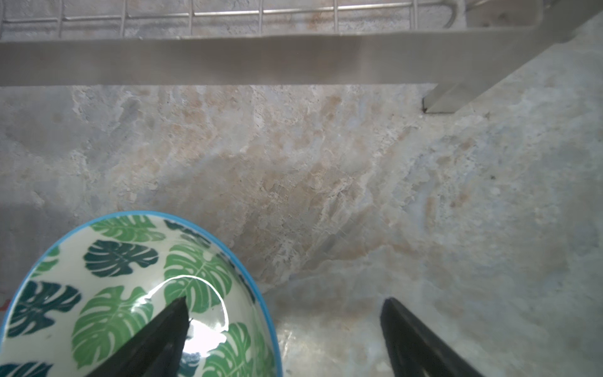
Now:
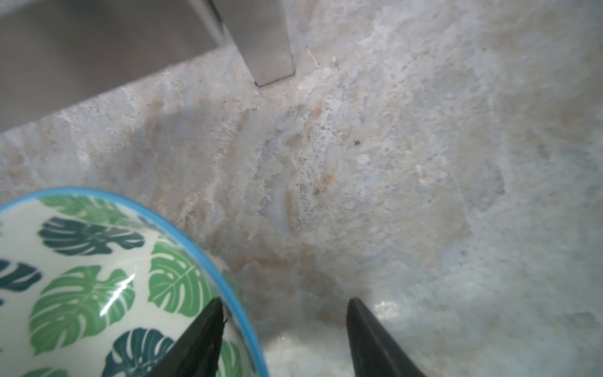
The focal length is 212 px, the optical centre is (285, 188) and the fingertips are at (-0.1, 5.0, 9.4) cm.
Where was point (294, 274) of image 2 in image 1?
[421, 264]
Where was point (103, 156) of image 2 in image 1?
[277, 124]
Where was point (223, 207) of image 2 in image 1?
[372, 195]
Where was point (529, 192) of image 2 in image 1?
out of view
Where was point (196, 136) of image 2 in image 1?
[362, 133]
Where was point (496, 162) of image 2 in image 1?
[595, 223]
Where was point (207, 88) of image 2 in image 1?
[381, 100]
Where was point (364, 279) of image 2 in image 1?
[477, 283]
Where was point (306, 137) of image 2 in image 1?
[453, 161]
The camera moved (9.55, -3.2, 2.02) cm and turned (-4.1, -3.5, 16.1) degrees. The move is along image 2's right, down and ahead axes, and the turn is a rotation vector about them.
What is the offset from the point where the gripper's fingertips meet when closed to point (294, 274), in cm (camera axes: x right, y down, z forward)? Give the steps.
Match in image 1: (421, 264)
Lens distortion: small
Without the rotation = (421, 264) rotated by (4.1, 3.5, -16.1) degrees = (452, 207)
Shift in x = 452 − 294 = 158 px
Pixels from centre = 452 − 285 = 167 px
Depth = (focal length × move right − pixels from centre × move ahead) / shift = (212 × 9.55 − 167 × 2.02) / 158 = (2024.6 − 337.34) / 158 = 1687.26 / 158 = 10.7 cm
Right of the camera ≈ 0.5 cm
Down from the camera ≈ 4.0 cm
From the fingertips = (right, down, depth) − fingertips = (0.5, 4.0, 10.7) − (-0.1, 5.0, 9.4) = (0.6, -1.0, 1.3) cm
Between the fingers? maybe
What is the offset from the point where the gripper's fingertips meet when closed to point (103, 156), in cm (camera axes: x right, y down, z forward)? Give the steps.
Match in image 1: (277, 124)
Lens distortion: small
Without the rotation = (277, 124) rotated by (4.1, 3.5, -16.1) degrees = (270, 111)
Shift in x = 270 − 103 = 167 px
Pixels from centre = 270 − 285 = -15 px
Depth = (focal length × move right − pixels from centre × move ahead) / shift = (212 × 9.55 − (-15) × 2.02) / 167 = (2024.6 − (-30.3)) / 167 = 2054.9 / 167 = 12.3 cm
Right of the camera = (x − centre x) × depth / focal length = (103 − 285) × 12.3 / 212 = -10.6 cm
Down from the camera = (y − centre y) × depth / focal length = (156 − 188) × 12.3 / 212 = -1.9 cm
From the fingertips = (right, down, depth) − fingertips = (-10.6, -1.9, 12.3) − (-0.1, 5.0, 9.4) = (-10.5, -6.9, 2.9) cm
Between the fingers? no
